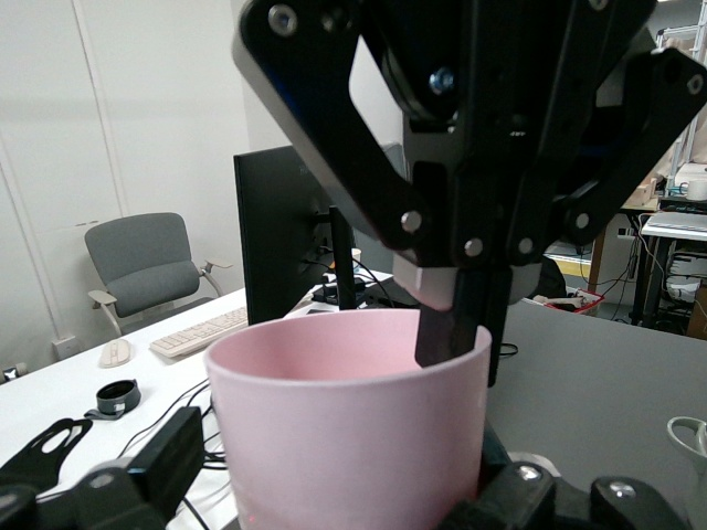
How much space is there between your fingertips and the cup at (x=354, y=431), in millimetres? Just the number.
78

